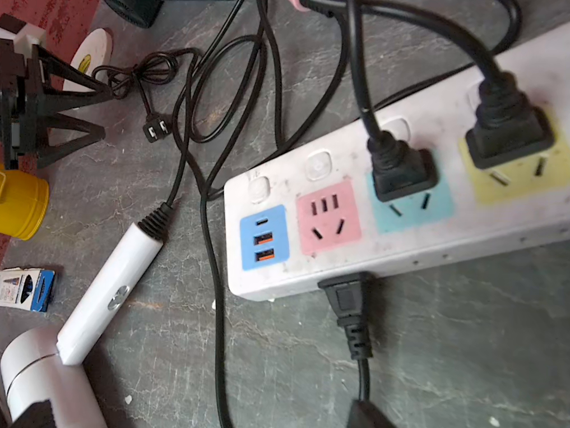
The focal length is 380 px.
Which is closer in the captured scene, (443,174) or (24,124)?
(443,174)

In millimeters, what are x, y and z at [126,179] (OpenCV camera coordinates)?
(-178, -37, 394)

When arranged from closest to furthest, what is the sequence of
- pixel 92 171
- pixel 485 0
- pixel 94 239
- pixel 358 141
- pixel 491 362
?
pixel 491 362 < pixel 358 141 < pixel 485 0 < pixel 94 239 < pixel 92 171

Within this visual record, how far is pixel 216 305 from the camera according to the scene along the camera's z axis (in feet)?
0.905

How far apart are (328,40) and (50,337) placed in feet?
1.122

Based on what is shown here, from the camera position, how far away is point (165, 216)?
0.330 meters

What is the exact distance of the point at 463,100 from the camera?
0.660ft

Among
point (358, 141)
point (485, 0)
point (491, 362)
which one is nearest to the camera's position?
point (491, 362)

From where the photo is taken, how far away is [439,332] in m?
0.205

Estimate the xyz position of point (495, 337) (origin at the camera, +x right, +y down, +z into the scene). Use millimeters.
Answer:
(90, 52, 195)

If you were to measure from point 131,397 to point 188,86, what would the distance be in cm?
27.5

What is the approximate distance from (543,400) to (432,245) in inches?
2.73

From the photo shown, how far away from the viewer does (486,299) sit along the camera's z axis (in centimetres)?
20.1

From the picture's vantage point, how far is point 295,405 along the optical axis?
229 mm

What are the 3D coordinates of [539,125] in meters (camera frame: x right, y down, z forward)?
(0.095, -0.032, 0.173)

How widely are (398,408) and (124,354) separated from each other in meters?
0.229

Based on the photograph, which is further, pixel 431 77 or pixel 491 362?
pixel 431 77

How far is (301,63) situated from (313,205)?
0.429 feet

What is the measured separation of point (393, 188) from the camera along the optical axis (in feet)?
0.643

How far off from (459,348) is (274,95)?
0.639ft

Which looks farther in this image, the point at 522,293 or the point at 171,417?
the point at 171,417

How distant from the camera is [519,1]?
0.766 ft

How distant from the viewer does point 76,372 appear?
30.7 centimetres
